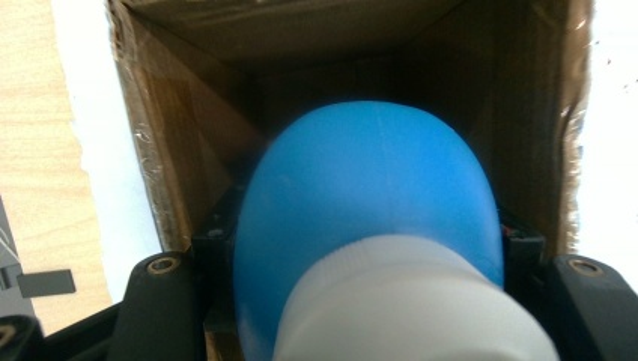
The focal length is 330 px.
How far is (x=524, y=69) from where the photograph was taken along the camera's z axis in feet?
0.280

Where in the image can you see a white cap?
[407, 301]

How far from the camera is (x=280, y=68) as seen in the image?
0.197m

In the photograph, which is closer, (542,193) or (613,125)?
(542,193)

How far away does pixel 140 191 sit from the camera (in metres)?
0.257

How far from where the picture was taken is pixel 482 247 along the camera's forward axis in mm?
72

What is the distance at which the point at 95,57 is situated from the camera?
0.241 meters

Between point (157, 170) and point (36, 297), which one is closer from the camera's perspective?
point (157, 170)

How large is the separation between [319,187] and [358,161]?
0.010 metres

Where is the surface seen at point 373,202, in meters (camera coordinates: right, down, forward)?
(0.011, 0.004, 0.068)

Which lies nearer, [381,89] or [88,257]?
[381,89]

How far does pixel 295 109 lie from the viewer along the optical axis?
22.8 cm

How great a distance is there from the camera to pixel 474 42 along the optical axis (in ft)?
0.350

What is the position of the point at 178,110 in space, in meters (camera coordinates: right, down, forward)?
(-0.039, -0.020, 0.091)

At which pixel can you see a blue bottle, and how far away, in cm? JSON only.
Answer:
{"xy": [369, 187], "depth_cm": 6.9}

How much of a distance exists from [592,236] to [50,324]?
45.9 cm

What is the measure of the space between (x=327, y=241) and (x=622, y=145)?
28.4 centimetres

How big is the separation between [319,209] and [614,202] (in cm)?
28.8

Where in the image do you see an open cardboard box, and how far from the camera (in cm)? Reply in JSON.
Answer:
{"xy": [187, 172], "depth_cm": 9.1}

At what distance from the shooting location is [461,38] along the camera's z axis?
0.115m
